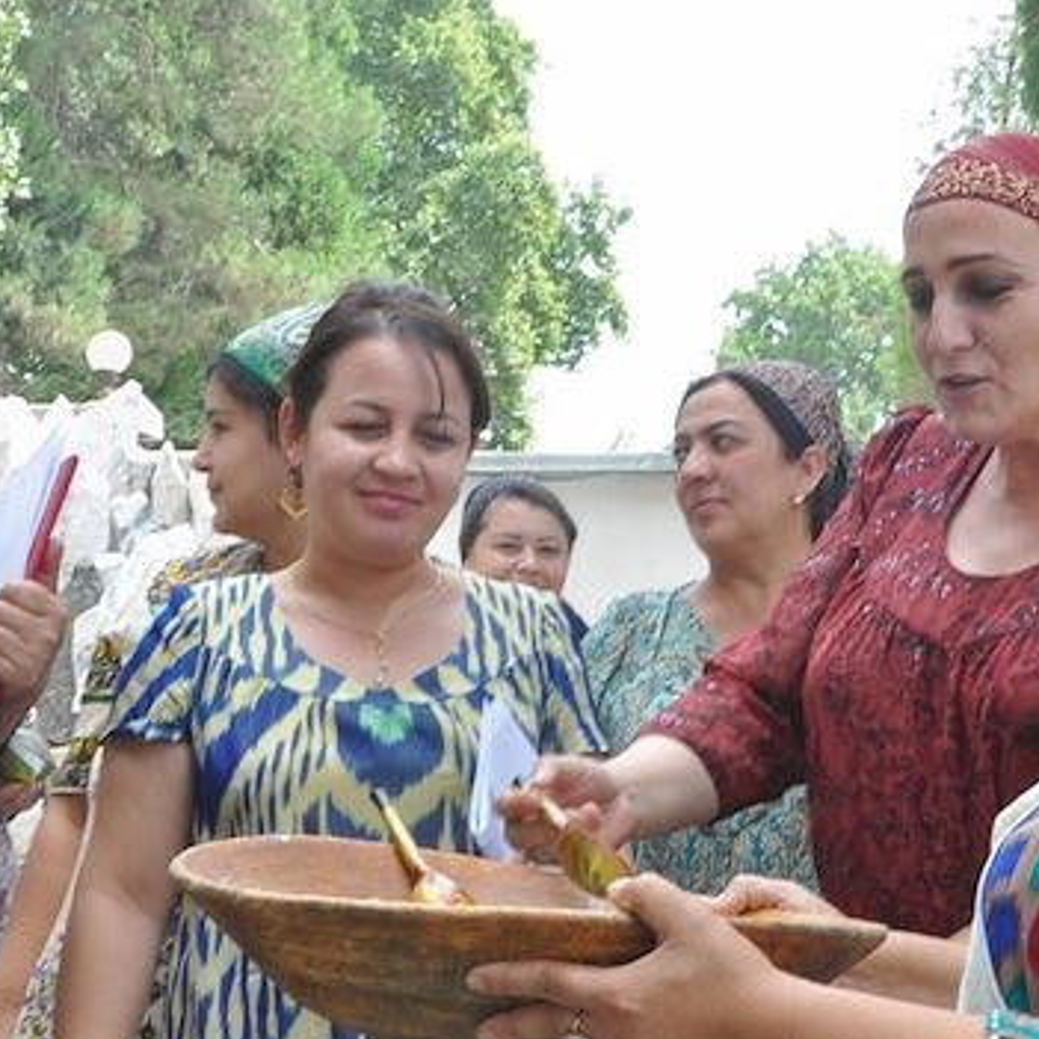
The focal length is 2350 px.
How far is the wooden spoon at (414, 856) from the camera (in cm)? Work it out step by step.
Opposite edges: (372, 792), (468, 904)
Physical size across the view ≈ 14.0 cm
Apparent size = √((468 - 372)² + (904 - 792)²) = 148 px
Depth = focal length × physical size / apparent size = 2350 × 14.0 / 148 = 222.3 cm
